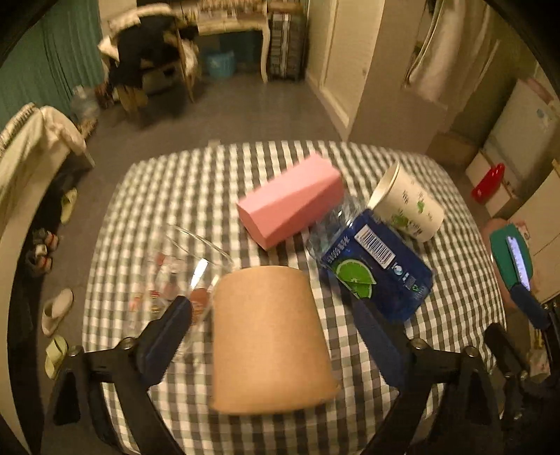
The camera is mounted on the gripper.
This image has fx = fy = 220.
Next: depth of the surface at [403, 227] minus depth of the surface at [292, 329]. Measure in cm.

Along the optical axis, the surface at [403, 227] is offset behind the surface at [292, 329] by 10.0 cm.

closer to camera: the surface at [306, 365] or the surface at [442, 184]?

Of the surface at [442, 184] and the surface at [306, 365], the one nearer the lens is the surface at [306, 365].

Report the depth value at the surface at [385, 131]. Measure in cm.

The surface at [385, 131] appears at a camera distance of 95.7 cm.

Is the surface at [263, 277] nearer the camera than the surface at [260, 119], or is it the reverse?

Between the surface at [260, 119] and the surface at [263, 277], the nearer to the camera turns out to be the surface at [263, 277].

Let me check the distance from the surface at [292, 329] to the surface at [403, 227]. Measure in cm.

The direct distance between the surface at [292, 329] and the surface at [403, 227] works out to 17.9 cm.

